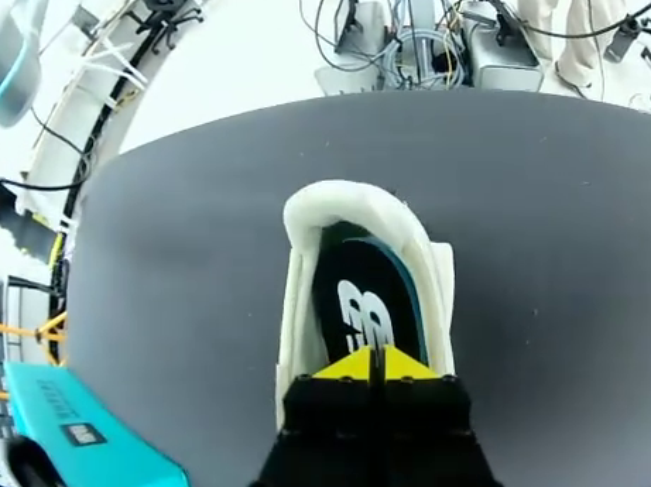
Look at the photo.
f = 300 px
What distance is pixel <400, 314> from the camera at?
about 4.9 in

Depth of pixel <148, 164> from the viewer?
about 14.4 in

What is the Euclidean distance between pixel <502, 325> and pixel <400, 314>?
about 3.9 in

